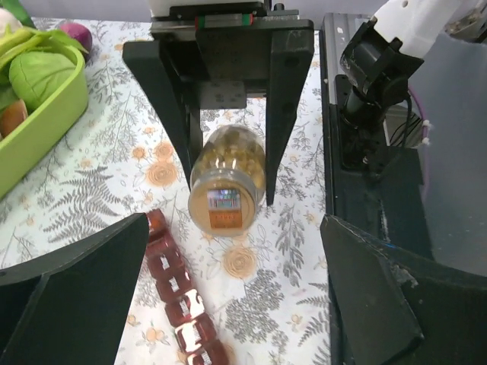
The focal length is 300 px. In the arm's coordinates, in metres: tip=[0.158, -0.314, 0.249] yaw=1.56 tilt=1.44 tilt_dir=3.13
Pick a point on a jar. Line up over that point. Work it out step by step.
Jar: pixel (227, 180)
Spot straight below the gripper: (240, 307)
Offset right in the picture ≈ -0.004 m
Offset up in the picture ≈ 0.024 m
Picture right, in the arm's axes = (cos(yaw), sin(yaw)) = (cos(1.56), sin(1.56)) = (0.011, 1.000)
Picture up, in the arm's axes = (-sin(yaw), cos(yaw)) = (-1.000, 0.011)
Move = offset right × picture right + offset up × picture up = -0.004 × (0.011, 1.000) + 0.024 × (-1.000, 0.011) = (-0.024, -0.004) m
Goal = tip + move = (0.158, -0.314) + (-0.024, -0.004) = (0.134, -0.318) m
Distance to move = √((-0.024)² + (-0.004)²) = 0.024 m
Already lined up (within 0.02 m)? 0.024 ≥ 0.02, so no
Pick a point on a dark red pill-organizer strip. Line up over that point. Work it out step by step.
Dark red pill-organizer strip: pixel (195, 331)
Spot straight below the gripper: (240, 307)
Offset right in the picture ≈ -0.047 m
Offset up in the picture ≈ -0.028 m
Picture right, in the arm's axes = (cos(yaw), sin(yaw)) = (cos(1.56), sin(1.56)) = (0.011, 1.000)
Picture up, in the arm's axes = (-sin(yaw), cos(yaw)) = (-1.000, 0.011)
Move = offset right × picture right + offset up × picture up = -0.047 × (0.011, 1.000) + (-0.028) × (-1.000, 0.011) = (0.027, -0.047) m
Goal = tip + move = (0.158, -0.314) + (0.027, -0.047) = (0.185, -0.361) m
Distance to move = √(0.027² + (-0.047)²) = 0.054 m
Already lined up (within 0.02 m)? 0.054 ≥ 0.02, so no
